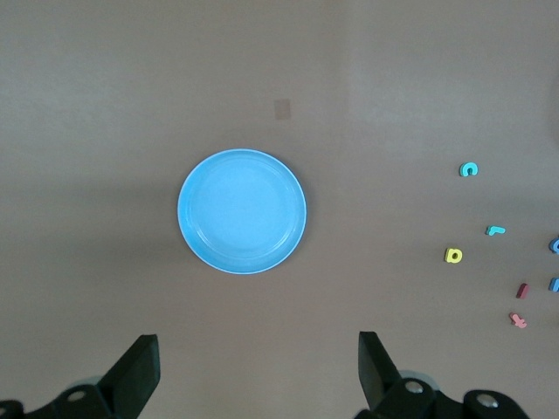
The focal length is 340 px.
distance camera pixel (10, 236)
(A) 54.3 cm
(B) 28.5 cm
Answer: A
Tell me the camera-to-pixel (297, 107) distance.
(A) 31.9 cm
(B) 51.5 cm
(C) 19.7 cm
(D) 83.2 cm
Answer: B
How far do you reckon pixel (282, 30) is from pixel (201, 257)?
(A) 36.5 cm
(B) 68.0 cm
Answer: A
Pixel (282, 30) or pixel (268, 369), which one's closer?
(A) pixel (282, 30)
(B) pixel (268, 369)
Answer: A
